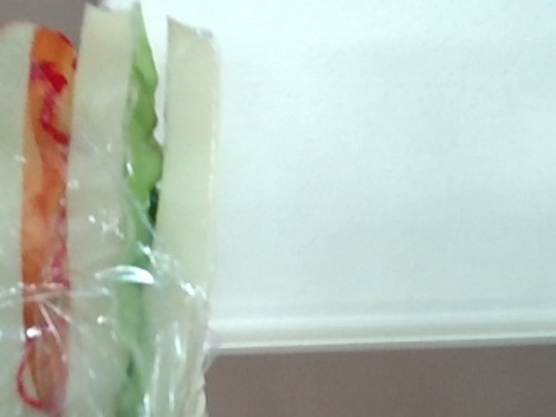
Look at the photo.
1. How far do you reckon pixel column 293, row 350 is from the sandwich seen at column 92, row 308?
approx. 26 cm
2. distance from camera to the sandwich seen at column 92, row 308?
approx. 11 cm
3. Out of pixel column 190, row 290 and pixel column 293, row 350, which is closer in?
pixel column 190, row 290
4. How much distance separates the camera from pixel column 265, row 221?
approx. 33 cm
